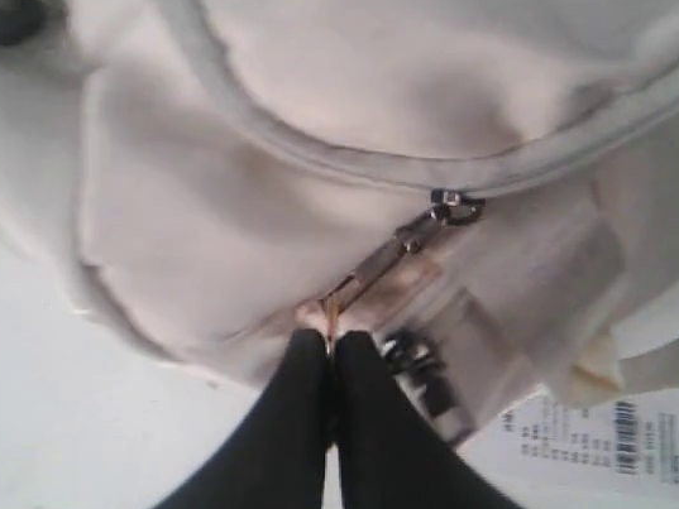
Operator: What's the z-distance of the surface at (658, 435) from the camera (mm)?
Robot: Approximately 281 mm.
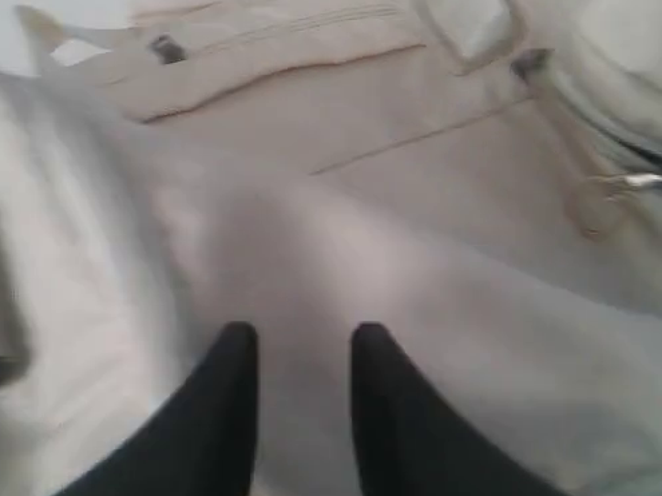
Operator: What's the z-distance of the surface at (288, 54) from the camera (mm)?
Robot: Approximately 377 mm.
